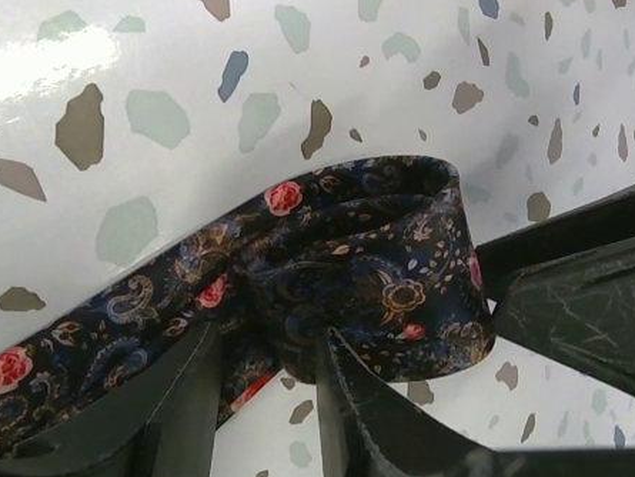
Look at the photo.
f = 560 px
The depth of the surface at (363,219) exceeds that of the surface at (66,147) by 25 millimetres.
The depth of the surface at (181,97) exceeds that of the surface at (206,377) by 31 millimetres.
The depth of the surface at (634,90) exceeds that of the surface at (363,66) by 136 millimetres.
The distance from the camera to the surface at (221,146) comes out to 158 millimetres.
